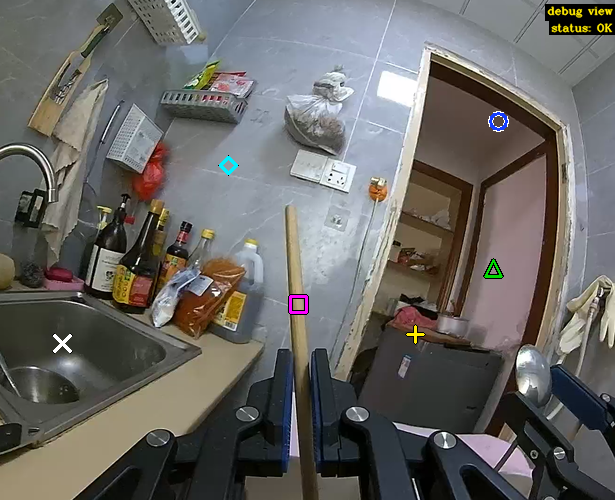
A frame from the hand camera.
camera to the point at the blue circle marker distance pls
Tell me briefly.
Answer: Roughly 1.47 m from the viewpoint.
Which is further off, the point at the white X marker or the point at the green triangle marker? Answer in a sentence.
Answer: The point at the green triangle marker is the farther one.
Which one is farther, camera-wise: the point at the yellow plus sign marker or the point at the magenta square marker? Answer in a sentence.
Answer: The farther one is the point at the yellow plus sign marker.
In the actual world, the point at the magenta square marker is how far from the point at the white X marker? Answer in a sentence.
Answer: I'd say 0.61 m.
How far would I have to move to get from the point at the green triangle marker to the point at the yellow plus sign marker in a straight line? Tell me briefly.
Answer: 0.79 m or so.
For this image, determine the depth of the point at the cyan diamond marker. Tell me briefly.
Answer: Roughly 0.81 m from the viewpoint.
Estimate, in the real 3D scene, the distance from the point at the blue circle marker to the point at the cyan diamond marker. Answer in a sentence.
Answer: They're about 1.76 m apart.
